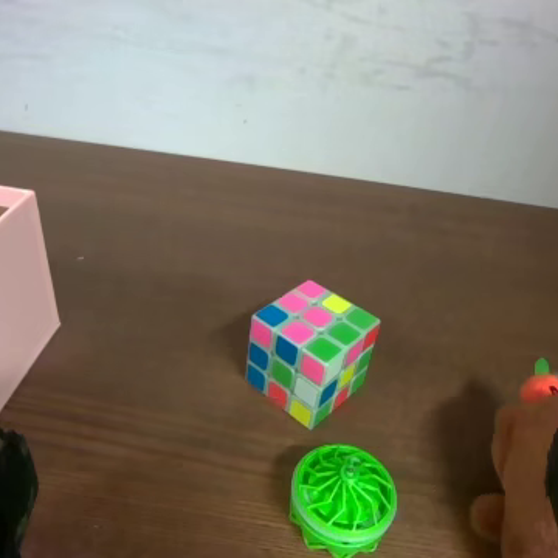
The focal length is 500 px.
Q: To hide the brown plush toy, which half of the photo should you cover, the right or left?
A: right
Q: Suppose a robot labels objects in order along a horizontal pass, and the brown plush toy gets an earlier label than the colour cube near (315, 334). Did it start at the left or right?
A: right
